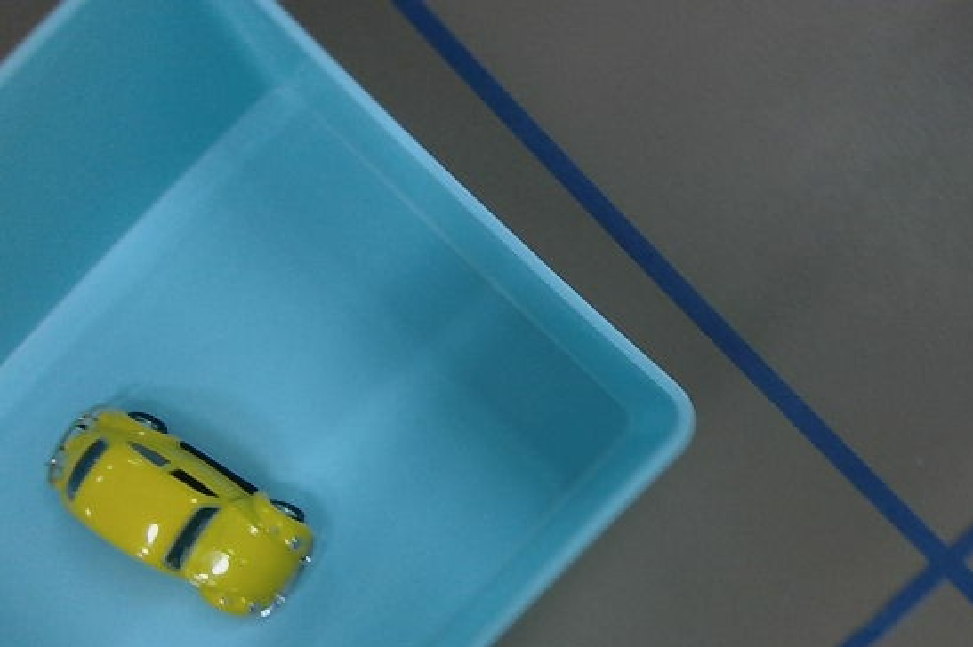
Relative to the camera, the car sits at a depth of 338 millimetres.
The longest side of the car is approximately 118 millimetres.
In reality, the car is 50 millimetres wide.
